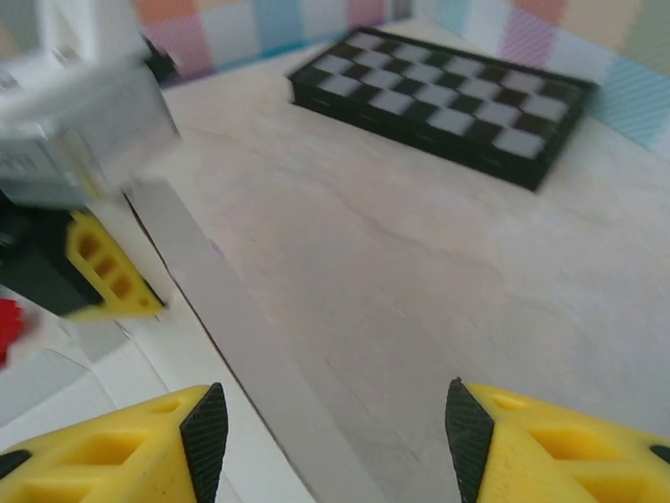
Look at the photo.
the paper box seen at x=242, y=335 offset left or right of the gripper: Left: 3.1 centimeters.
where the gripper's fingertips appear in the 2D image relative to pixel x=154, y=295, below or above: Below.
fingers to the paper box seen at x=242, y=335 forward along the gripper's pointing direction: 4.2 centimeters.
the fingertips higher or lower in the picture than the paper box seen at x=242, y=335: Lower.
